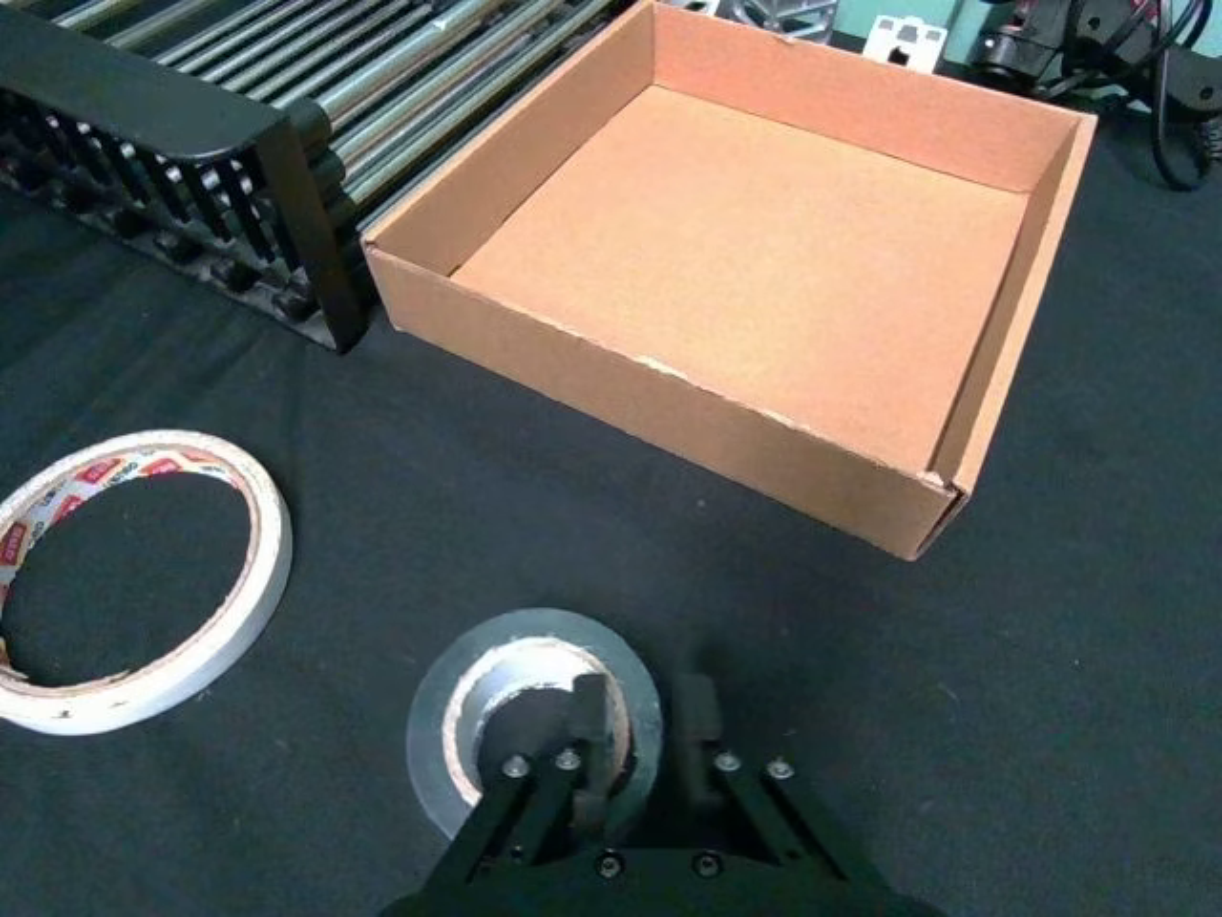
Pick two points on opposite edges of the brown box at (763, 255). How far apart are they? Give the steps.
True span ≈ 20.2 cm
Opposite edges: (461, 149), (1022, 346)
Span in the image = √((1022 − 461)² + (346 − 149)²) = 595 px
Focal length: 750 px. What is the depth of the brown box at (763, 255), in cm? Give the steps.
Distance from the camera = focal length × true span ÷ span in the image = 750 × 20.2 ÷ 595 = 25.5 cm
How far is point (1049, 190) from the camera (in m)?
0.279
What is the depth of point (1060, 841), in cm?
18.1
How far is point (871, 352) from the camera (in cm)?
27.0
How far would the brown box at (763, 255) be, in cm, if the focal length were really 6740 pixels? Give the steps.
Distance from the camera = focal length × true span ÷ span in the image = 6740 × 20.2 ÷ 595 = 228.8 cm
